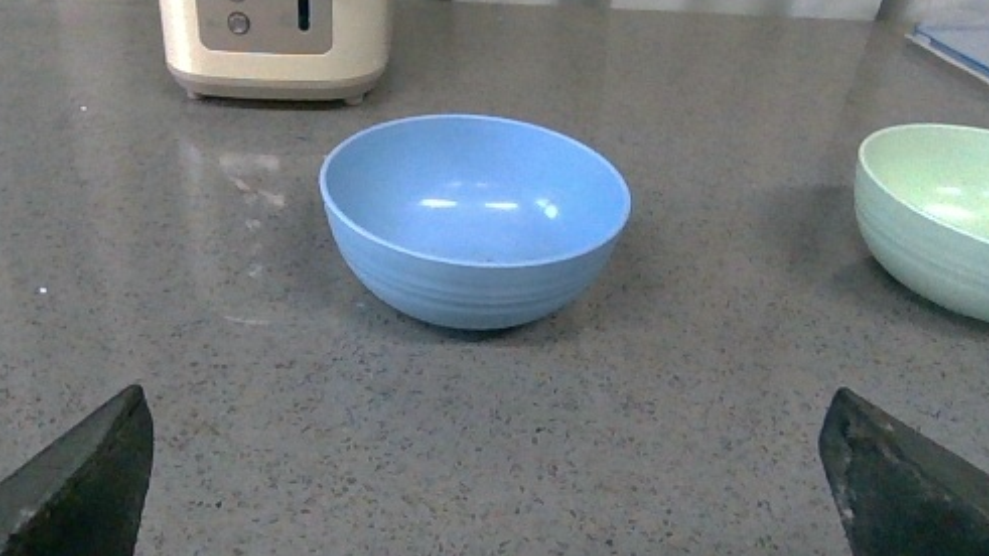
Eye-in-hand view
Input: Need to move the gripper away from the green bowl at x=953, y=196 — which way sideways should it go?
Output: Left
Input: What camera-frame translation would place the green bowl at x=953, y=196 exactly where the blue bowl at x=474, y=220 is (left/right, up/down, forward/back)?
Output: 25.8 centimeters to the left / 1.4 centimeters down / 1.2 centimeters back
